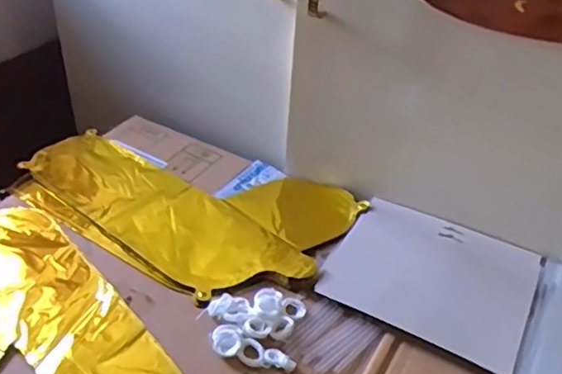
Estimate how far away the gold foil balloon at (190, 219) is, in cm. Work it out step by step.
Opposite edges: (20, 162), (342, 235)
Actual size ~ 40.8 cm
Size in the image = sqrt((342 - 20)**2 + (235 - 162)**2) = 330 px
Focal length ~ 590 px
Depth = focal length * actual size / size in the image = 590 * 40.8 / 330 = 72.9 cm
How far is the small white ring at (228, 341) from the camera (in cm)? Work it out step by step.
Opposite edges: (226, 324), (226, 358)
Actual size ~ 3.1 cm
Size in the image = 358 - 324 = 34 px
Depth = focal length * actual size / size in the image = 590 * 3.1 / 34 = 53.8 cm
